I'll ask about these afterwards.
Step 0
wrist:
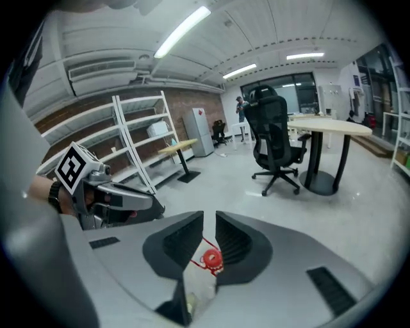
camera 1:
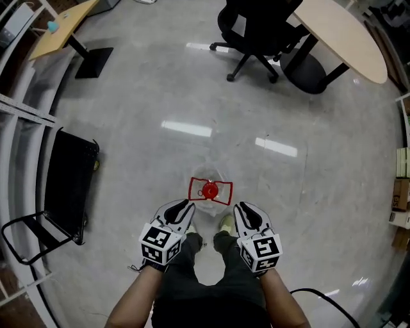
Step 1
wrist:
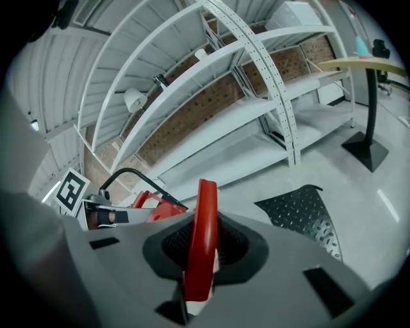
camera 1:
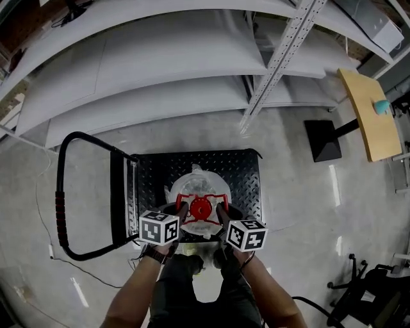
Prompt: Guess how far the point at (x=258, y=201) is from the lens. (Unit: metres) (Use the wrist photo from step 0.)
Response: Approximately 0.977 m.

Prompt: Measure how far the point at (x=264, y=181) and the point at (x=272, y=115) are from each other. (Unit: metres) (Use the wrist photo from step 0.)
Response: Somewhere around 0.906 m.

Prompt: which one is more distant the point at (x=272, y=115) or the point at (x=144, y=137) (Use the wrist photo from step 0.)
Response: The point at (x=144, y=137) is further away.

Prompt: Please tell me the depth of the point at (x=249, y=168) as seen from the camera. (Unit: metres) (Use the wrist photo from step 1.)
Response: It's 0.823 m away.

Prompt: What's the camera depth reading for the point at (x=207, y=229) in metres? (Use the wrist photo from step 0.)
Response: The camera is 0.850 m from the point at (x=207, y=229).

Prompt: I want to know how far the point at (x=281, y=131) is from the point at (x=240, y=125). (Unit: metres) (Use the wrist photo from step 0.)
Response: approx 1.956 m

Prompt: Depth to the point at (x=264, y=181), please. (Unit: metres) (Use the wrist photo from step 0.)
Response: Maybe 1.240 m.

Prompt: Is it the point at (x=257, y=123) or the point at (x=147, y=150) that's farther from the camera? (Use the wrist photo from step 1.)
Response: I think the point at (x=147, y=150).

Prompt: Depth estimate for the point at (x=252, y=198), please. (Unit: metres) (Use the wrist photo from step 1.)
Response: Somewhere near 0.785 m.

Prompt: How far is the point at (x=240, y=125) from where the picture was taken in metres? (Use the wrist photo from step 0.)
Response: The camera is 2.451 m from the point at (x=240, y=125).

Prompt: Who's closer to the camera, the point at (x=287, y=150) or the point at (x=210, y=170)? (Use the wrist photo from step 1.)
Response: The point at (x=287, y=150), by the look of it.

